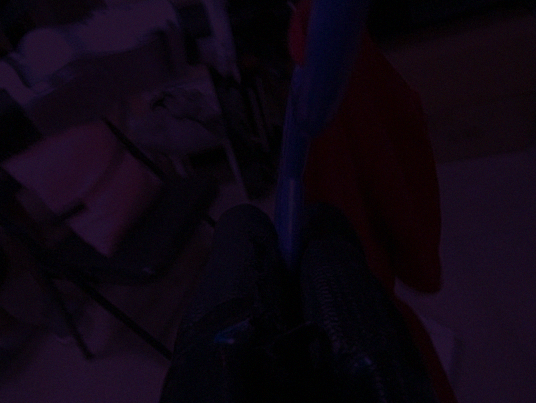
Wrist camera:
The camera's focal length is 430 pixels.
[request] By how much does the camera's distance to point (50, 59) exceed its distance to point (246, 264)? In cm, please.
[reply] 20.2
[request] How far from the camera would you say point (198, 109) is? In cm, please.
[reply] 110.1
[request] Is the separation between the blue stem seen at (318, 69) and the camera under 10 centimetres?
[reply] Yes.
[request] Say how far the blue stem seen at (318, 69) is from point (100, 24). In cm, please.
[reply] 27.2
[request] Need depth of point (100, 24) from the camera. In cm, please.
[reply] 28.7
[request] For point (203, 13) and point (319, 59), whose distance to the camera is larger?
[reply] point (203, 13)
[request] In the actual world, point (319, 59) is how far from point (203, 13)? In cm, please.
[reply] 26.6
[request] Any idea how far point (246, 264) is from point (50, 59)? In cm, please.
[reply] 26.5
